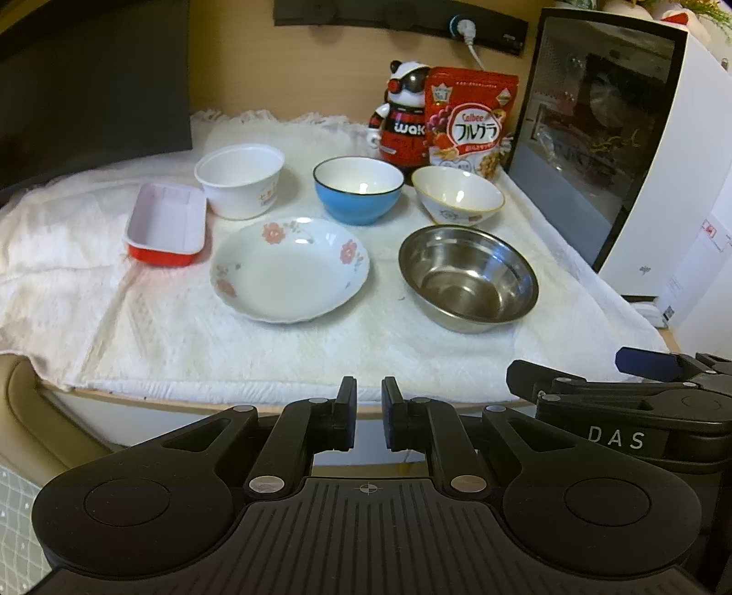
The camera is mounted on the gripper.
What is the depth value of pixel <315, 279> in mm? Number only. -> 415
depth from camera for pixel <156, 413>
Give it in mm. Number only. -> 292
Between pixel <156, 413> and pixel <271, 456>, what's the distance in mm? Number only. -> 310
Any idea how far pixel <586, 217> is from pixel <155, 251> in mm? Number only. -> 606
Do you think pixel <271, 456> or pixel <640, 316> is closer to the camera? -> pixel <271, 456>
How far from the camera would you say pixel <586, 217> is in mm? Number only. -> 428
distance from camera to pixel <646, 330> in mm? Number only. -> 367
